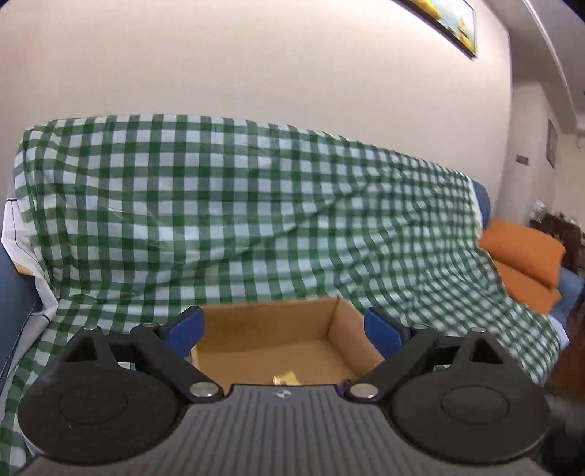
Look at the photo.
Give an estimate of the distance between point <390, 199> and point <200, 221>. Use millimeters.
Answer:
595 millimetres
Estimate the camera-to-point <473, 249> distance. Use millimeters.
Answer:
1029 millimetres
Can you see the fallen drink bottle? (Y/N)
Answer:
N
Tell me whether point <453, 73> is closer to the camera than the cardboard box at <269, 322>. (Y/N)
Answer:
N
